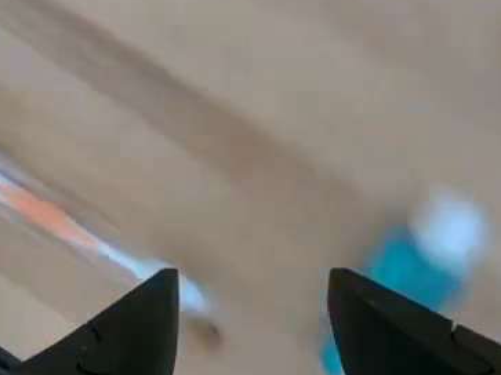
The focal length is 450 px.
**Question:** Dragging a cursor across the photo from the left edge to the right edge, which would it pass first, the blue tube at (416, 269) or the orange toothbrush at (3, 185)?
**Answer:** the orange toothbrush

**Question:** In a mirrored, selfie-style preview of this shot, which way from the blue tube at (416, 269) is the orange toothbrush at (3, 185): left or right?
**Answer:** right

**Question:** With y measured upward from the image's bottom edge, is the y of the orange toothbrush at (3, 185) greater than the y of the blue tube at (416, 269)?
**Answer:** yes

